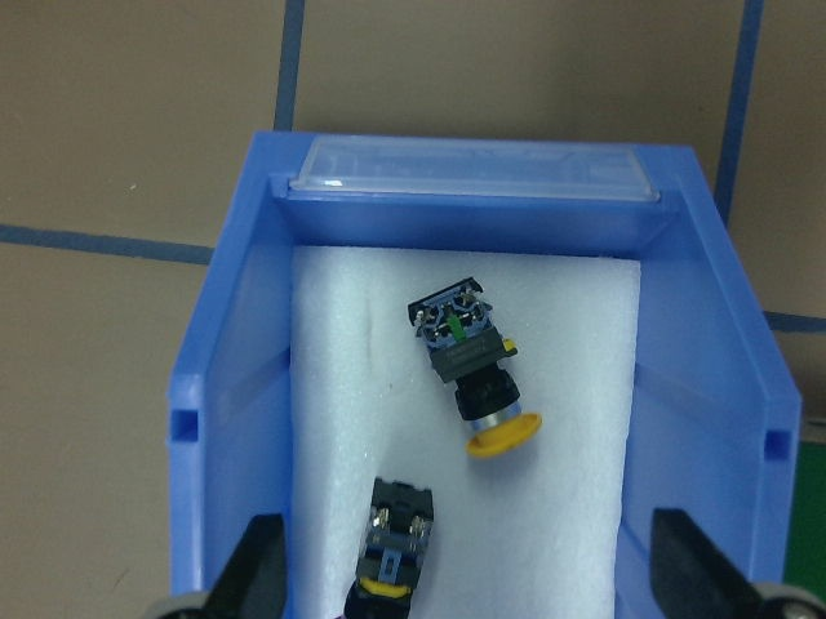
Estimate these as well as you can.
Operator: Am I to the right of the yellow cap at pixel x=509, y=435, meaning I should slide left?
Robot: nope
Operator: Would the yellow cap at pixel x=509, y=435 remain out ahead of the end effector after it moves 7.4 cm forward?
Robot: yep
